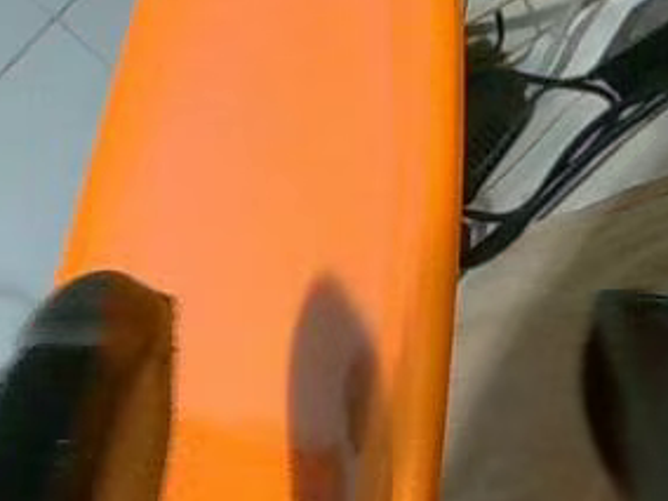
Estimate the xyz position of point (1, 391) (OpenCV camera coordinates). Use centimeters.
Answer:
(-2.6, 1.1, 7.2)

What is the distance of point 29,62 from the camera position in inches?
32.01

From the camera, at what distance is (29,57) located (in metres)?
0.813

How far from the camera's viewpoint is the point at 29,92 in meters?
0.811

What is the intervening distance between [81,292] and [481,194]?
1.834ft

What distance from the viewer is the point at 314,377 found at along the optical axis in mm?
121

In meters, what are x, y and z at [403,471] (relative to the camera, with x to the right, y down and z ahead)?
(0.006, 0.018, 0.077)

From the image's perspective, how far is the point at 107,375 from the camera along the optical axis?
0.247 ft

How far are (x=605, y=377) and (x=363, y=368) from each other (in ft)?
0.086

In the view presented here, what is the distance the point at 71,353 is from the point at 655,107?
46.3 cm

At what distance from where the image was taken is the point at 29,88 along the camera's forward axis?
31.95 inches

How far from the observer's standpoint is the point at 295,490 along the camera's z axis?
0.121m

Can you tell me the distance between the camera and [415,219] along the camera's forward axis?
0.086 meters

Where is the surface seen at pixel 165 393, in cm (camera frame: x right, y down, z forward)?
(-1.7, 1.5, 9.5)

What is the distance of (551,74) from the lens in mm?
636

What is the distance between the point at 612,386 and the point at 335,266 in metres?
0.040
